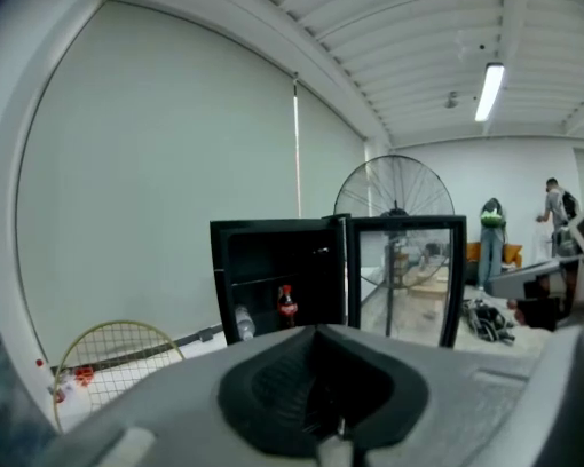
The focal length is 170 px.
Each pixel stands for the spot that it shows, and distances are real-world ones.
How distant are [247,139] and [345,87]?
5.152 ft

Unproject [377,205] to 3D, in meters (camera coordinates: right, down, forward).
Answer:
(0.499, -0.170, 0.935)

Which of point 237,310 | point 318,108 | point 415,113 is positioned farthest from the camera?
point 415,113

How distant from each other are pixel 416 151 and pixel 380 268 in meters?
3.80

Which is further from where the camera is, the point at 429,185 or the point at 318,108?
the point at 318,108

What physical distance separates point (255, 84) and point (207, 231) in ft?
3.97

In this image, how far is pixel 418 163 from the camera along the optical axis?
2.609ft

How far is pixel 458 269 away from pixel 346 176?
6.444ft

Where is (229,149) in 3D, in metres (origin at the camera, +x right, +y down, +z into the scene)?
(-0.400, -0.532, 1.019)

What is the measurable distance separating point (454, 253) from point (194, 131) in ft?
4.32

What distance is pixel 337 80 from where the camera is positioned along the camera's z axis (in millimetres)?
1584

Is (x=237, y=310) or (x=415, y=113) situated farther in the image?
(x=415, y=113)

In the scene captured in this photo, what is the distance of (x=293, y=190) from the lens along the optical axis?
1.42 m

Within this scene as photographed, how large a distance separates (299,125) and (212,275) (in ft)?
4.85

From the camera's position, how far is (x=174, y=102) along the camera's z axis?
2.474 ft

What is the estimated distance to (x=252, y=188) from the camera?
3.747 feet

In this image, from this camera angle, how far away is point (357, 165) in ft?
7.94

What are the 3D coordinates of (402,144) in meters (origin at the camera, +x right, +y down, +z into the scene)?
(2.281, -1.914, 2.991)

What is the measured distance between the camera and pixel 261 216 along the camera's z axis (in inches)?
46.93

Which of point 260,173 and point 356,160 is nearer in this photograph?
point 260,173

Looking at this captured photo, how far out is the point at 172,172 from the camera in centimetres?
79.2

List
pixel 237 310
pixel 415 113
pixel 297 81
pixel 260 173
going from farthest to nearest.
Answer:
pixel 415 113
pixel 297 81
pixel 260 173
pixel 237 310

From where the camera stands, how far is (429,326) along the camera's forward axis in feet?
1.42
